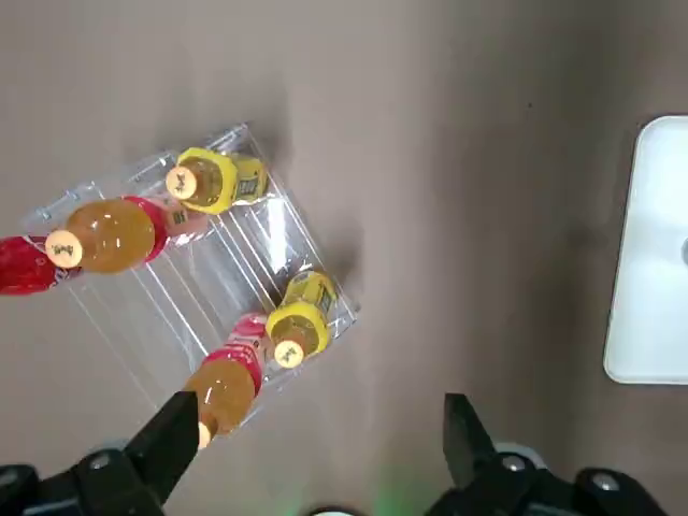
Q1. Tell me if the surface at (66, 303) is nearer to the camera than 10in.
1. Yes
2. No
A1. 2

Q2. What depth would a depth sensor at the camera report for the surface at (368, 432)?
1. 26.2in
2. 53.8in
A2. 1

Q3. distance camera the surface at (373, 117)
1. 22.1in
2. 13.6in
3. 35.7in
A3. 1

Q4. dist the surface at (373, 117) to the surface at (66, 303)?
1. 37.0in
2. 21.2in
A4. 2

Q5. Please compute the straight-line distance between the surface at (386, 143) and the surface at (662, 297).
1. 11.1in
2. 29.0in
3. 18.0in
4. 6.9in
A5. 3

